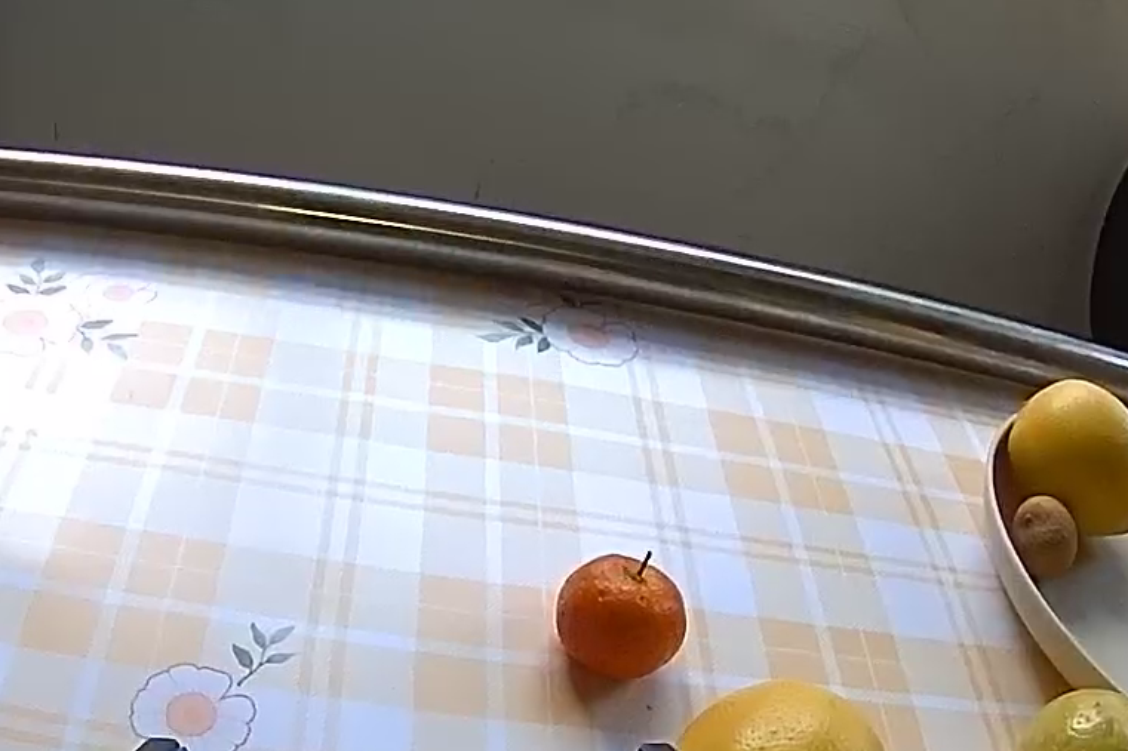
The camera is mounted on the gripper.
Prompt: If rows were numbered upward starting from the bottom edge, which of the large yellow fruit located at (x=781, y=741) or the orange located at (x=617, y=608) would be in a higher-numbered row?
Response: the orange

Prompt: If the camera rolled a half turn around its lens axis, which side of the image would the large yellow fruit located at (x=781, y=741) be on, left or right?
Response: left

